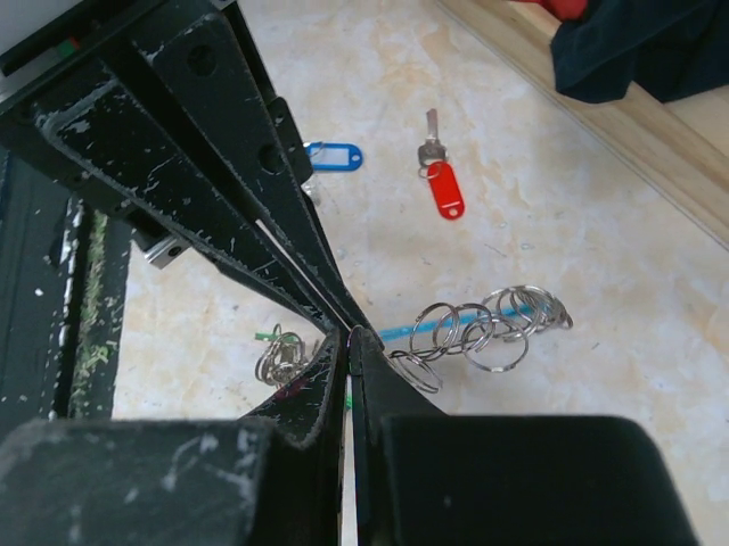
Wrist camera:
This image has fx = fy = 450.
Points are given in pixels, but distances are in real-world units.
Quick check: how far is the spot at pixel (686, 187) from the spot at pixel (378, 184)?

That's roughly 235 mm.

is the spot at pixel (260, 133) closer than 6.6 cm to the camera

no

